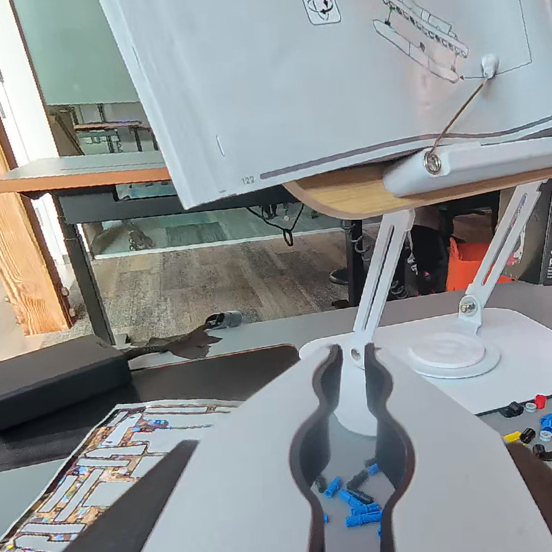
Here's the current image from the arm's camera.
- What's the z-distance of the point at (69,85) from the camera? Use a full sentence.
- Along the camera's viewing axis, the point at (69,85) is 3589 mm out.
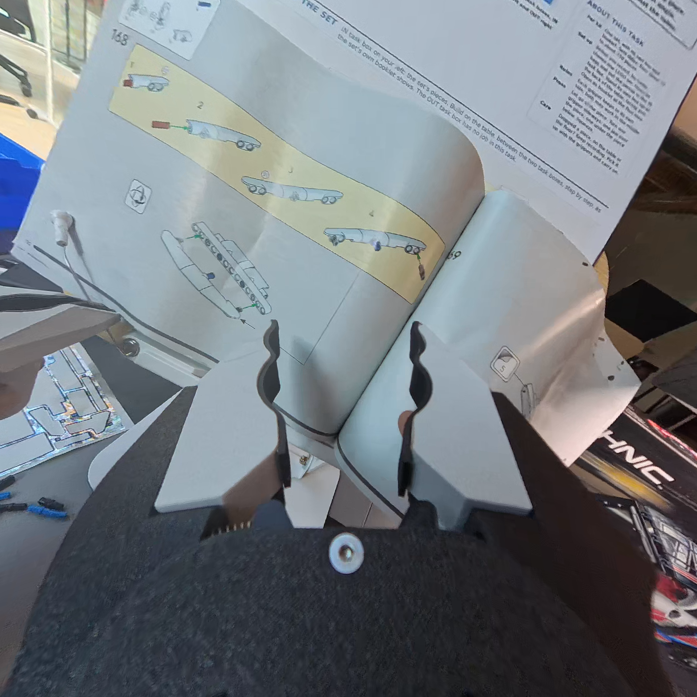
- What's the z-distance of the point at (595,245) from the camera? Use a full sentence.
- Along the camera's viewing axis, the point at (595,245) is 194 mm out.
